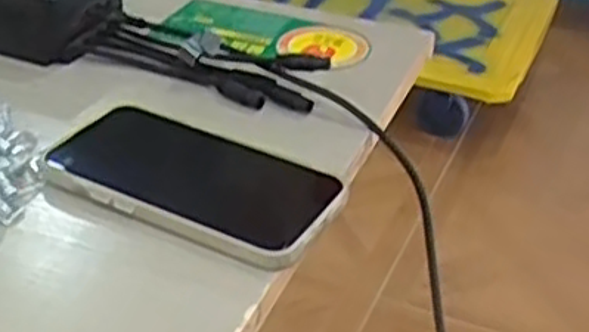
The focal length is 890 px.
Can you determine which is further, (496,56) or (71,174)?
(496,56)

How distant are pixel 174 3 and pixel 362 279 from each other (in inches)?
37.83

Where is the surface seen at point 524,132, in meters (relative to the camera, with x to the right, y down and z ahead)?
(0.492, -0.072, 1.875)

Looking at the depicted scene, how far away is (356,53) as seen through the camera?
58.7 centimetres

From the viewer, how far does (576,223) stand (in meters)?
1.632

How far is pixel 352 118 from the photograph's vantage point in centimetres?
50.4

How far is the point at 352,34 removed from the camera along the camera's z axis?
60.3cm

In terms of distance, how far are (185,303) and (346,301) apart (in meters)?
1.126

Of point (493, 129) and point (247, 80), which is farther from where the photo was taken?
point (493, 129)

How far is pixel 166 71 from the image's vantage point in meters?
0.548

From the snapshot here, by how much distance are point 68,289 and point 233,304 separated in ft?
0.236

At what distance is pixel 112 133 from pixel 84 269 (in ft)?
0.329

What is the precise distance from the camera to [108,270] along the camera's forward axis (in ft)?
1.315

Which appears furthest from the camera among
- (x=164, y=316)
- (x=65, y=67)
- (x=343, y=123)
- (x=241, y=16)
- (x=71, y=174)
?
(x=241, y=16)

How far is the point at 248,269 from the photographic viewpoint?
0.399 m

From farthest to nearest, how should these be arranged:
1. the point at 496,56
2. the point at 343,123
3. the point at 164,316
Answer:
the point at 496,56 → the point at 343,123 → the point at 164,316

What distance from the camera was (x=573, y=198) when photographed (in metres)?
1.687

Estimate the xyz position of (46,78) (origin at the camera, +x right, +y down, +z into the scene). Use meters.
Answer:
(-0.153, -0.054, 0.552)

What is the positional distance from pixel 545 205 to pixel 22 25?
1285 millimetres

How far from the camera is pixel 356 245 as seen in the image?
1569 mm

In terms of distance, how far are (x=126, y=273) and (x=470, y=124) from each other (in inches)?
59.34

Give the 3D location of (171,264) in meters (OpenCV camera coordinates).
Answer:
(-0.055, 0.044, 0.404)

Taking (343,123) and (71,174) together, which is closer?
(71,174)
